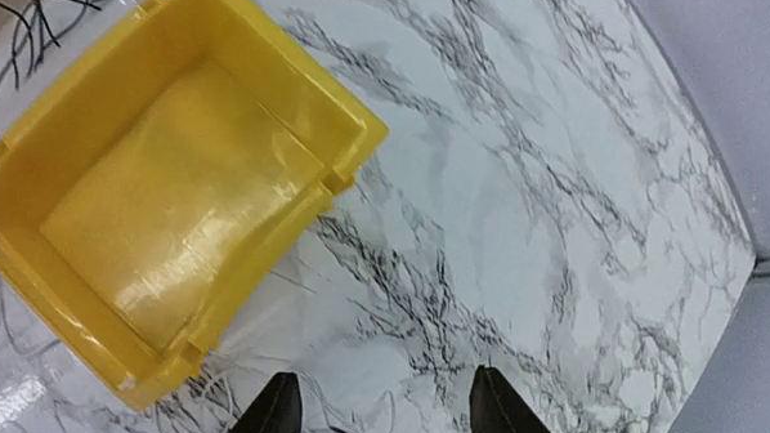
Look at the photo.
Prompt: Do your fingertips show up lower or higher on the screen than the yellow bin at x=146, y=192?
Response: The fingertips are lower in the 2D image.

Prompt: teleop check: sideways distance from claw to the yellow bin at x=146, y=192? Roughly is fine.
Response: 0.13m to the left, more or less.

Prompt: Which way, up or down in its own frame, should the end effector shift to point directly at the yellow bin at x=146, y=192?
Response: The gripper should go down.

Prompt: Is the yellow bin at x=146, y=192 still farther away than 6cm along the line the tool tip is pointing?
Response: Yes

